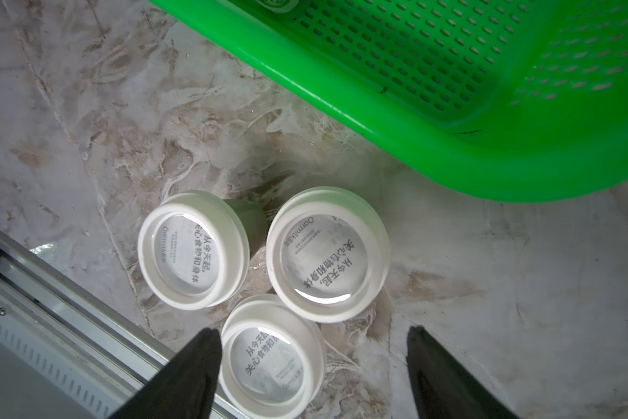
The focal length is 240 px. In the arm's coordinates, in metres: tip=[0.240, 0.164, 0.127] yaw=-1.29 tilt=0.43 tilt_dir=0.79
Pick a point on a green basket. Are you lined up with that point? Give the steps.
Green basket: pixel (504, 85)
Going straight down, the gripper lands at: (332, 289)
Error right in the image ~ 0.106 m
Error up in the image ~ 0.117 m
Image right, in the arm's axes = (cos(yaw), sin(yaw)) = (cos(-1.29), sin(-1.29)) = (0.277, -0.961)
Image up, in the arm's axes = (-sin(yaw), cos(yaw)) = (0.961, 0.277)
Move = error right * image right + error up * image up = 0.106 * (0.277, -0.961) + 0.117 * (0.961, 0.277) = (0.142, -0.069) m
Goal = tip + move = (0.240, 0.164) + (0.142, -0.069) = (0.382, 0.095) m
Distance to move = sqrt(0.142**2 + (-0.069)**2) = 0.158 m
Lined up (within 0.02 m)? 0.158 >= 0.02, so no
